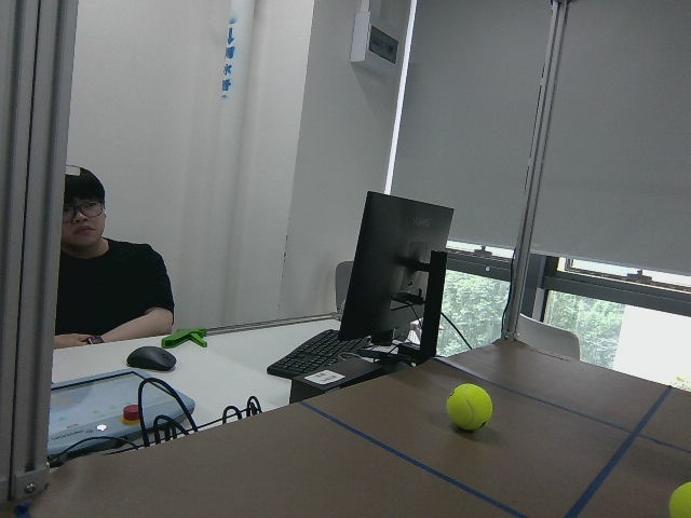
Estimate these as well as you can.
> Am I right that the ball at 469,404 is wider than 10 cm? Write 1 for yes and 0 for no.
0
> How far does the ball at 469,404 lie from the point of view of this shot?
74 cm.
